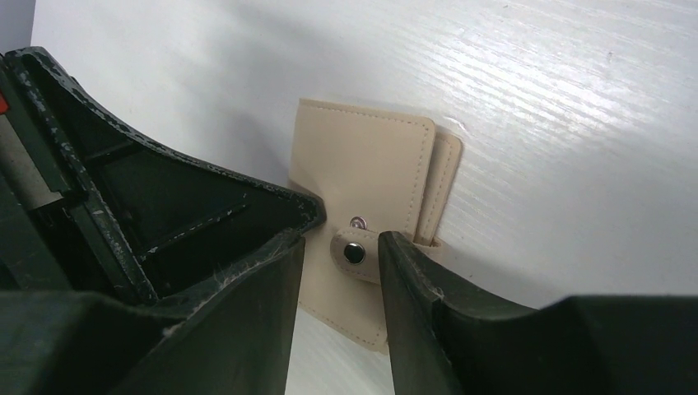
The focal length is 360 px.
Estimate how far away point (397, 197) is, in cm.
15.7
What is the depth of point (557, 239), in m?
0.130
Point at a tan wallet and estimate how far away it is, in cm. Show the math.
Pixel: (374, 160)
Endpoints: (344, 334), (382, 111)
Span in the image = sqrt((382 - 344)**2 + (334 - 111)**2) = 226 px
Physical span ~ 11.0 cm
Distance = focal length * physical span / span in the image = 360 * 11.0 / 226 = 17.5 cm
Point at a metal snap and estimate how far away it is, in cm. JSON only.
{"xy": [355, 253], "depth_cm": 16.6}
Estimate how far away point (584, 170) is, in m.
0.124
